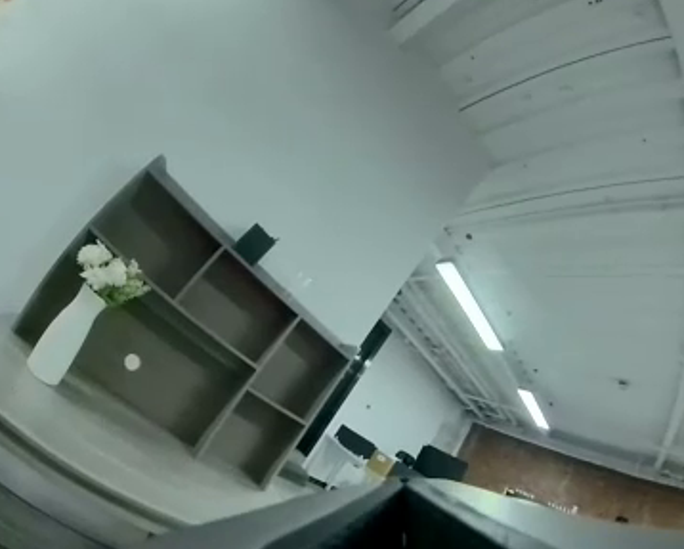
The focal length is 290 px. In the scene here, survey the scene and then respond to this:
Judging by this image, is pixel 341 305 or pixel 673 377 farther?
pixel 673 377

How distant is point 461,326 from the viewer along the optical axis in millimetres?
3289

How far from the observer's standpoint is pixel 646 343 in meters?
1.567

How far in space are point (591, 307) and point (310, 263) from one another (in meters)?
2.295

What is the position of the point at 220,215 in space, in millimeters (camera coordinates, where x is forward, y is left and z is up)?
(973, 401, 202)

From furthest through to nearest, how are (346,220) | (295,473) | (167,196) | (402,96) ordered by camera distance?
(295,473)
(402,96)
(346,220)
(167,196)

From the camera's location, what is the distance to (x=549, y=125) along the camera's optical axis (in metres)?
1.347

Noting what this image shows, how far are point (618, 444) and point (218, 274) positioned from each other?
5.340m

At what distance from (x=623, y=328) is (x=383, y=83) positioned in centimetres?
255.1

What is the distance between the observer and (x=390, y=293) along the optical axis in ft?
4.194

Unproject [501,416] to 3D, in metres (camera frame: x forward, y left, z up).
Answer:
(4.244, -2.851, -2.514)

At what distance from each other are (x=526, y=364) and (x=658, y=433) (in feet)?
6.894

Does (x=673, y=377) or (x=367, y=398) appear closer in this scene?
(x=673, y=377)

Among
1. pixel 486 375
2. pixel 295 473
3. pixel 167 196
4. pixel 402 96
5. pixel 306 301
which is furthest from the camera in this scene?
pixel 486 375

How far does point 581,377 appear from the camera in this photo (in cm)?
238.7

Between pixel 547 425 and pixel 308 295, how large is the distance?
4.214 meters

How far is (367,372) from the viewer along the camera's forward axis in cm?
413.8

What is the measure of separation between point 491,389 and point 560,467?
1962mm

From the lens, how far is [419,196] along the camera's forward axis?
55.53 inches

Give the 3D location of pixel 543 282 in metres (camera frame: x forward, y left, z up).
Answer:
(2.072, -1.678, 0.000)

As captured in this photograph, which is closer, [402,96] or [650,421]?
[402,96]

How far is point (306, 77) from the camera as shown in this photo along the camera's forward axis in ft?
3.805

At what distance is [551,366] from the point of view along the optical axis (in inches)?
104.30
